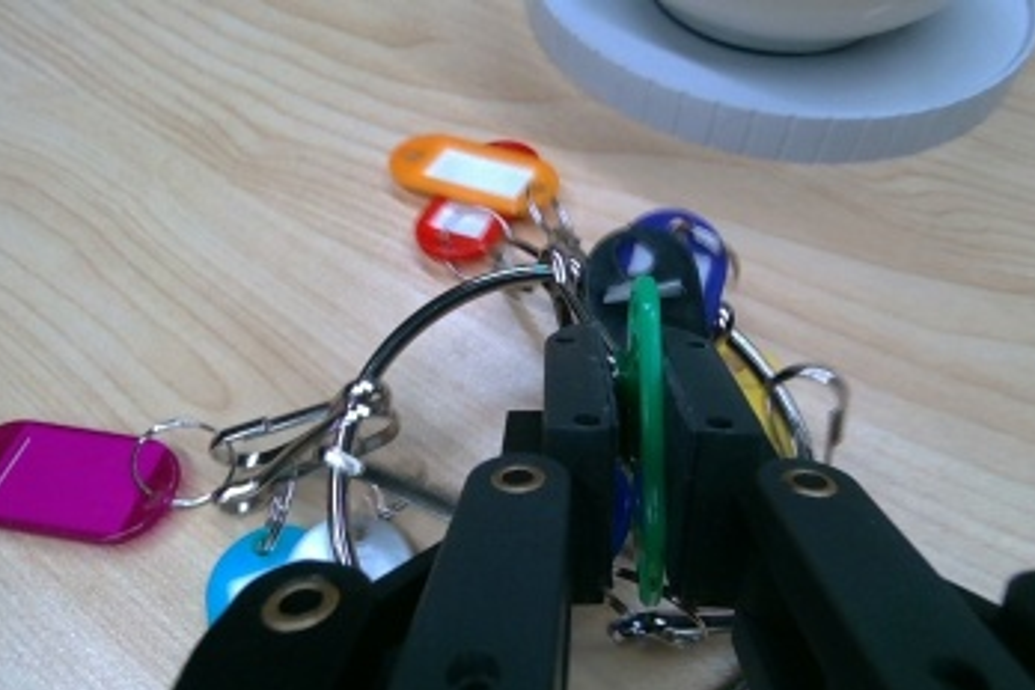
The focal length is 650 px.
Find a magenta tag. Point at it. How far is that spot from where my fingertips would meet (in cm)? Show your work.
Where the fingertips would meet: pixel (621, 394), depth: about 11.2 cm
Magenta tag: pixel (43, 480), depth: about 12.5 cm
Ahead = object depth - fingertip depth = 12.5 - 11.2 = 1.3 cm
Right of the fingertips: about -11.2 cm
Down from the fingertips: about 1.8 cm
Distance = sqrt(ahead^2 + right^2 + down^2) = sqrt(1.3^2 + (-11.2)^2 + 1.8^2) = 11.4 cm
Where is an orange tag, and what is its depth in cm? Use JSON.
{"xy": [474, 168], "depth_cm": 17.0}
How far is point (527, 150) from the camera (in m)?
0.18
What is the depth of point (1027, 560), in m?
0.12
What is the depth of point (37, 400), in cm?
13.9
